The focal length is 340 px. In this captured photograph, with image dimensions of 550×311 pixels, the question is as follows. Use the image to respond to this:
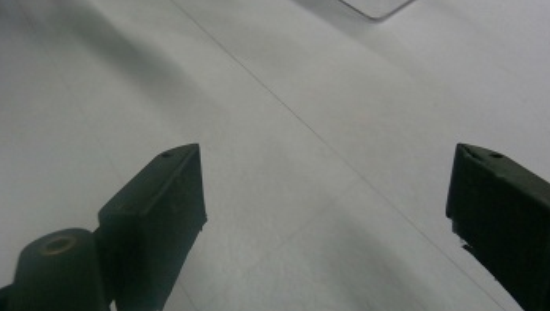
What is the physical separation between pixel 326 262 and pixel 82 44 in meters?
0.216

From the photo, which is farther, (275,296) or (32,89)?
(32,89)

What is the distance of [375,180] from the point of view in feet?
0.533

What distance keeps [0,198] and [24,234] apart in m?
0.029

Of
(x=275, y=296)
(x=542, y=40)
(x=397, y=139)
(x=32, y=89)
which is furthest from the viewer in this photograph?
(x=32, y=89)

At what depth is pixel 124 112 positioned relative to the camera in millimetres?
203

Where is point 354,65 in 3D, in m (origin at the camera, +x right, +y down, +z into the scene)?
(0.048, -0.054, 0.201)

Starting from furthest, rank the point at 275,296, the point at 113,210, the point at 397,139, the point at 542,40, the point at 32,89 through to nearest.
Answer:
1. the point at 32,89
2. the point at 542,40
3. the point at 397,139
4. the point at 275,296
5. the point at 113,210

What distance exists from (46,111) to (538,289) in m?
0.243

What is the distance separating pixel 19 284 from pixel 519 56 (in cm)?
24.1

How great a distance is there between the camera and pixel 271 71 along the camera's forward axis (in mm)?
206

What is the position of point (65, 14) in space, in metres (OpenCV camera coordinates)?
(-0.155, -0.104, 0.259)

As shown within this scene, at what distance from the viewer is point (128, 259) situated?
68mm

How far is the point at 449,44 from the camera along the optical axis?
20.1 cm

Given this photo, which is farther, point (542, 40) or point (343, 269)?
point (542, 40)

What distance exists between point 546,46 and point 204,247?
0.731 feet

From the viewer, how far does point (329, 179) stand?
0.544 feet

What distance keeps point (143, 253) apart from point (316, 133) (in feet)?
0.413

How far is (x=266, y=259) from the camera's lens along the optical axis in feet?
0.493

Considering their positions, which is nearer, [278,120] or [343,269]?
[343,269]

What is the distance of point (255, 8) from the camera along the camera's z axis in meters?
0.239

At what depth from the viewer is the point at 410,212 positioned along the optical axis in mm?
153

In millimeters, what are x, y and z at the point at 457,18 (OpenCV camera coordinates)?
(118, -89, 212)
